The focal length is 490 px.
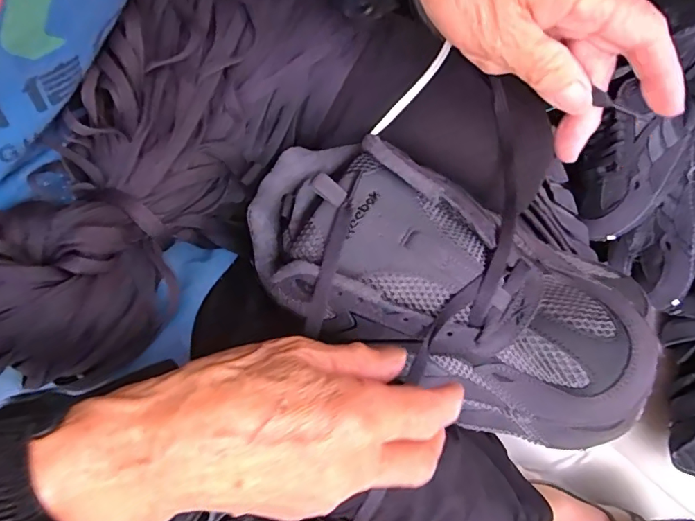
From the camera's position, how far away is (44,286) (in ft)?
0.815

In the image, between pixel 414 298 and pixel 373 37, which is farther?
pixel 373 37

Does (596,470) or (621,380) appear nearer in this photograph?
(621,380)

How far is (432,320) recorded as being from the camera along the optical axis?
0.260 m

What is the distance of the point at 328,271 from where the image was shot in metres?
0.255

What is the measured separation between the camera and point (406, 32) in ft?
1.082

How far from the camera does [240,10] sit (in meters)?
0.290

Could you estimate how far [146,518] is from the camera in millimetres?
182

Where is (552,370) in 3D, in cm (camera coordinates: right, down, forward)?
(10.9, 5.8, 25.7)

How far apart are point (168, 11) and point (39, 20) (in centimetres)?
9.5

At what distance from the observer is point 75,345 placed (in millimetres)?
256

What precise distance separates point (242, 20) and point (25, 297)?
0.190 m

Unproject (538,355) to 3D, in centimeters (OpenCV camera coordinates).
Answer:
(10.2, 5.0, 25.8)

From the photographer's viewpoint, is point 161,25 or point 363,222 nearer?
point 363,222

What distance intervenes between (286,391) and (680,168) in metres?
0.596

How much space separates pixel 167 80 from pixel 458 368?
0.237m

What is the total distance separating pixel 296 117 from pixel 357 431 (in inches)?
8.59

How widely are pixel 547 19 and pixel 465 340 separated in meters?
0.162

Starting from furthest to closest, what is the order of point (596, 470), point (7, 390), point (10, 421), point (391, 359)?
point (596, 470) > point (7, 390) > point (391, 359) > point (10, 421)

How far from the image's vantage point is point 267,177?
318mm

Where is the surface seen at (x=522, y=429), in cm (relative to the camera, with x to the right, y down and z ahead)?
(12.7, 12.2, 35.2)

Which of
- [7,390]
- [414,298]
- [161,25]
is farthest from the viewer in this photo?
[7,390]

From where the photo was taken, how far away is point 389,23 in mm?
326
